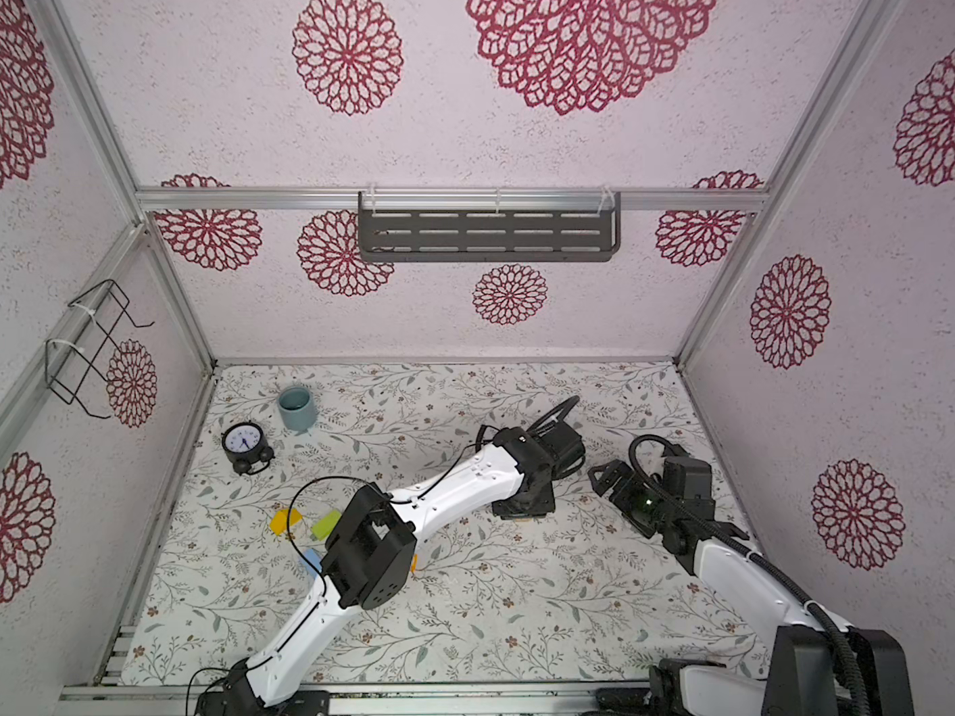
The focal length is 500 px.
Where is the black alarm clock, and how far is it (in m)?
(245, 443), 1.050 m
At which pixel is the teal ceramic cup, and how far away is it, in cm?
(298, 411), 106.4 cm
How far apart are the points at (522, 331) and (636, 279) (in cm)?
27.5
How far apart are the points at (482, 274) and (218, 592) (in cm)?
82.1
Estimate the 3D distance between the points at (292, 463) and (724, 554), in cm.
78.0
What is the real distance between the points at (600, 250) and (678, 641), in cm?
70.2
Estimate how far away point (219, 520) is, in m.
0.966
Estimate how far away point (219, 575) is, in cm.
90.2
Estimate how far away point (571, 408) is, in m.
0.766
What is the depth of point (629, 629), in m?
0.841
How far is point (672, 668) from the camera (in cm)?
67.7
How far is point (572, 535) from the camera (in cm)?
95.0
